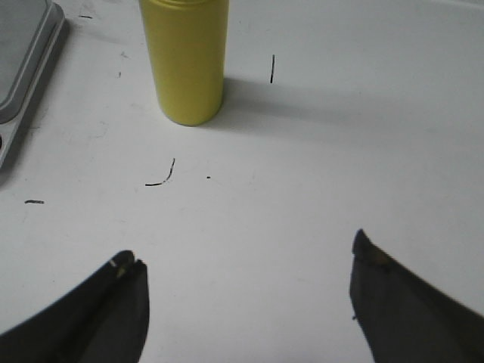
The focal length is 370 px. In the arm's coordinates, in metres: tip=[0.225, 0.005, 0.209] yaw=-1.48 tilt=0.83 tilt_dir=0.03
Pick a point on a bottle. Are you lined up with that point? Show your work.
Bottle: at (185, 30)
Spot straight below the gripper: (231, 328)
Gap right in the picture ≈ -0.035 m
Gap up in the picture ≈ 0.177 m
Picture right, in the arm's axes = (cos(yaw), sin(yaw)) = (cos(-1.48), sin(-1.48)) = (0.091, -0.996)
Picture up, in the arm's axes = (-sin(yaw), cos(yaw)) = (0.996, 0.091)
Move = gap right × picture right + gap up × picture up = -0.035 × (0.091, -0.996) + 0.177 × (0.996, 0.091) = (0.173, 0.051) m
New position = tip + move = (0.225, 0.005) + (0.173, 0.051) = (0.398, 0.056) m
Distance to move = √(0.173² + 0.051²) = 0.180 m
Lined up (within 0.02 m)? 0.180 ≥ 0.02, so no
